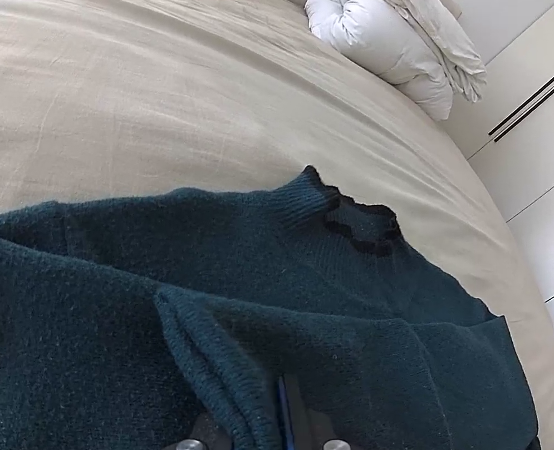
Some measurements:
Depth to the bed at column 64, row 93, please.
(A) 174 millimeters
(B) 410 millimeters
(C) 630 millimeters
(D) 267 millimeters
A
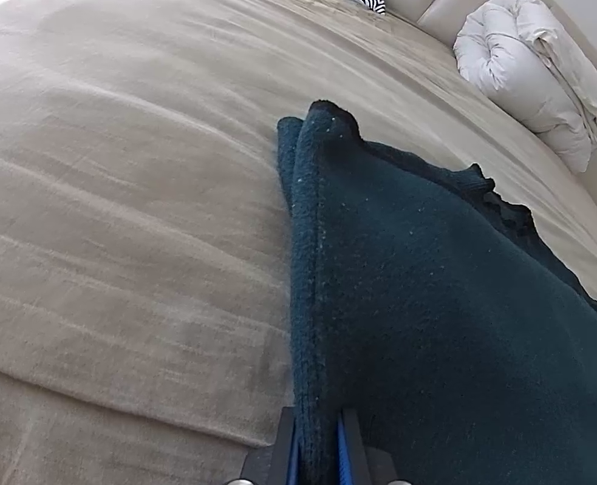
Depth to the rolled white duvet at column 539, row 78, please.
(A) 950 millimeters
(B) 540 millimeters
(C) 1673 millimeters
A
